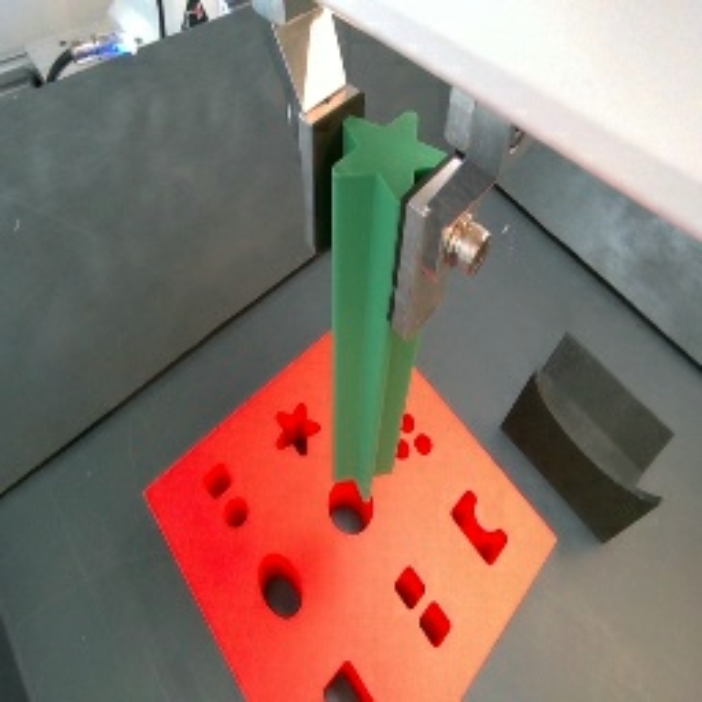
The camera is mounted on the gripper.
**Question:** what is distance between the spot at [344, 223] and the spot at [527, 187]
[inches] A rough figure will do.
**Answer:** 21 inches.

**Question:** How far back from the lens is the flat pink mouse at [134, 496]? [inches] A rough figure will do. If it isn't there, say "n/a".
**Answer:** n/a

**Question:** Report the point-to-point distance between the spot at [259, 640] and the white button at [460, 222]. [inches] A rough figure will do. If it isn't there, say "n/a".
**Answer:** n/a

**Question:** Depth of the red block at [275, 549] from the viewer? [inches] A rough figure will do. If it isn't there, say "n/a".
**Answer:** 12 inches.

